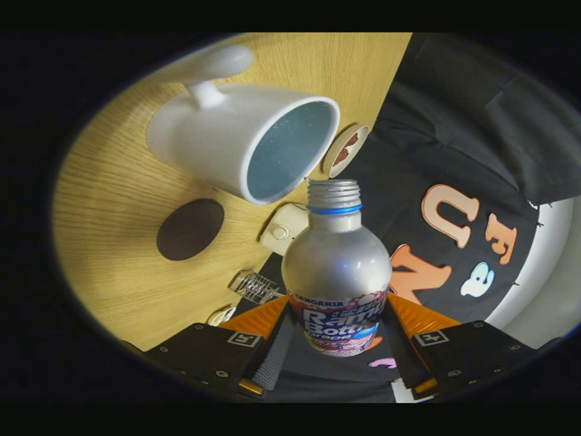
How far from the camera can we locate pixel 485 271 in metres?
0.529

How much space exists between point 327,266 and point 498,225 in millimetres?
997

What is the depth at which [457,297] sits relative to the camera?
570 millimetres

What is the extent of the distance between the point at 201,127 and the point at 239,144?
0.101ft

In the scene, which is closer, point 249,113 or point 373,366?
point 249,113

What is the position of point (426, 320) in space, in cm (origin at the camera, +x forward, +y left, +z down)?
(7.7, -7.2, 6.7)

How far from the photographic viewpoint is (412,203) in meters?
0.670

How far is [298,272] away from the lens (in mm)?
101

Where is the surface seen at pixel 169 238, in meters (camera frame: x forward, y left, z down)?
(0.190, 0.136, 0.023)

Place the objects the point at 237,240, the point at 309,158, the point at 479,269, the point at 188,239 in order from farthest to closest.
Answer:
the point at 479,269
the point at 237,240
the point at 188,239
the point at 309,158

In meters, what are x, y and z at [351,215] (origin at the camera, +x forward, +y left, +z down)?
(0.097, -0.031, -0.002)

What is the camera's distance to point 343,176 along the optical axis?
2.476 feet

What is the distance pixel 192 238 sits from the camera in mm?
231

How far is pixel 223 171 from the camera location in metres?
0.087

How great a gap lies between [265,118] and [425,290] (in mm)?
876

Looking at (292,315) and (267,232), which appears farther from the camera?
(267,232)

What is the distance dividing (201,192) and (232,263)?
0.256 m

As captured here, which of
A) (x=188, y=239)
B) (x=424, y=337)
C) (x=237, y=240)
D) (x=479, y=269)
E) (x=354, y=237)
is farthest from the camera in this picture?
(x=479, y=269)

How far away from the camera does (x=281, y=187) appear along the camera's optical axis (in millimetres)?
138

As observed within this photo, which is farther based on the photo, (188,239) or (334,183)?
(188,239)

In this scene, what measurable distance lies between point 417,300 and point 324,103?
0.868 metres

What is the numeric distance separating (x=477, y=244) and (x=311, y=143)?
0.897 meters

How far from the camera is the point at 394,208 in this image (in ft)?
2.278
